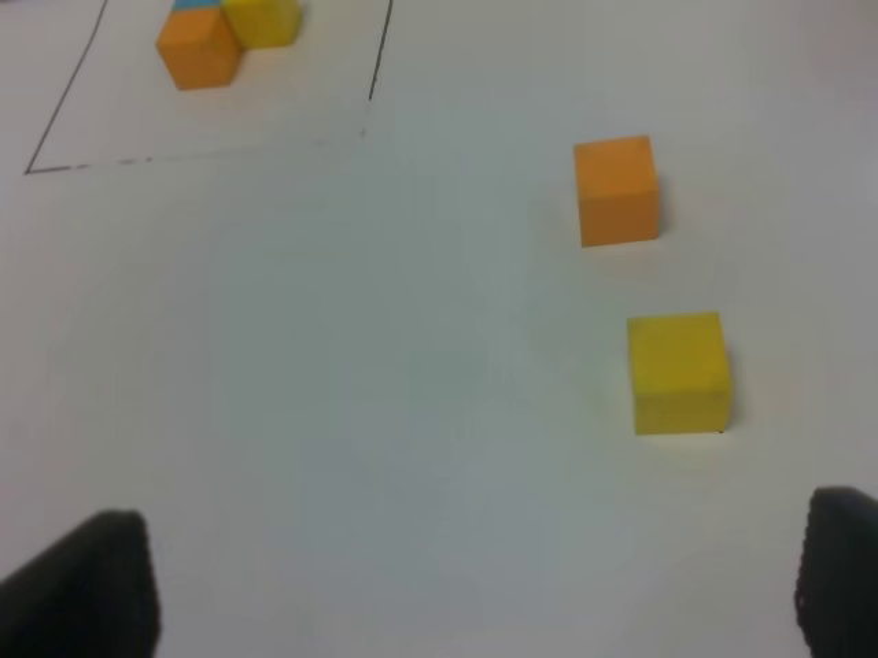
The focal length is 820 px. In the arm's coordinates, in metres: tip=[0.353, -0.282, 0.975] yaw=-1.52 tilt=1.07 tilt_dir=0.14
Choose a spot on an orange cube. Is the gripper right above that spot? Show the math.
Orange cube: at (615, 188)
Going straight down, the gripper lands: below the image
Error right in the image ≈ 0.060 m
Error up in the image ≈ 0.275 m
Image right, in the arm's axes = (cos(yaw), sin(yaw)) = (cos(-1.52), sin(-1.52)) = (0.051, -0.999)
Image up, in the arm's axes = (-sin(yaw), cos(yaw)) = (0.999, 0.051)
Move = error right * image right + error up * image up = 0.060 * (0.051, -0.999) + 0.275 * (0.999, 0.051) = (0.278, -0.046) m
Goal = tip + move = (0.353, -0.282) + (0.278, -0.046) = (0.631, -0.328) m
Length of the move = sqrt(0.278^2 + (-0.046)^2) = 0.282 m
Lined up (within 0.02 m)? 0.282 >= 0.02, so no
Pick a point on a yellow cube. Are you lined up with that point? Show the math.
Yellow cube: at (678, 372)
Going straight down, the gripper lands: below the image
Error right in the image ≈ 0.071 m
Error up in the image ≈ 0.159 m
Image right, in the arm's axes = (cos(yaw), sin(yaw)) = (cos(-1.52), sin(-1.52)) = (0.051, -0.999)
Image up, in the arm's axes = (-sin(yaw), cos(yaw)) = (0.999, 0.051)
Move = error right * image right + error up * image up = 0.071 * (0.051, -0.999) + 0.159 * (0.999, 0.051) = (0.162, -0.063) m
Goal = tip + move = (0.353, -0.282) + (0.162, -0.063) = (0.515, -0.345) m
Length of the move = sqrt(0.162^2 + (-0.063)^2) = 0.174 m
Lined up (within 0.02 m)? 0.174 >= 0.02, so no
